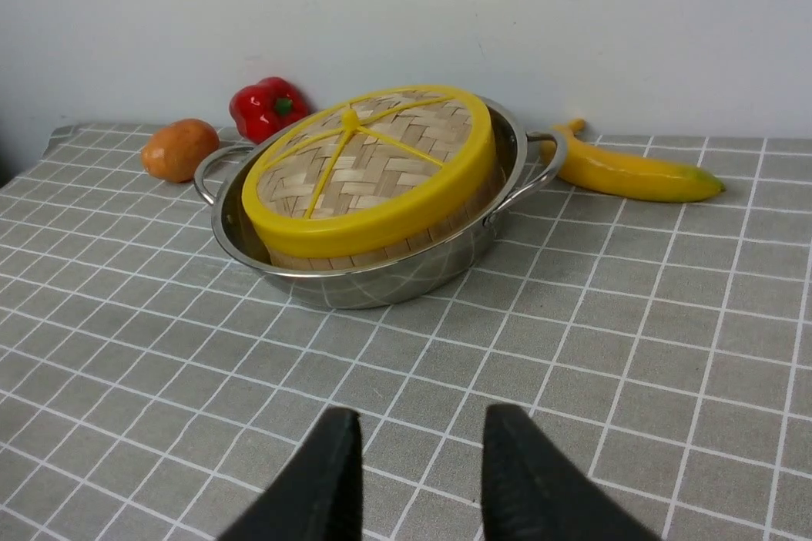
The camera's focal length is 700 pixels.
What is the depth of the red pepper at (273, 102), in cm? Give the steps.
True span ≈ 8.0 cm
Opposite edges: (236, 124), (296, 89)
Span in the image = sqrt((296 - 236)^2 + (124 - 89)^2) = 69 px
Depth = focal length * true span / span in the image = 700 * 8.0 / 69 = 81.2 cm
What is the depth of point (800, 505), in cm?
37.2
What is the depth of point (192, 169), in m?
0.811
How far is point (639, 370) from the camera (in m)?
0.470
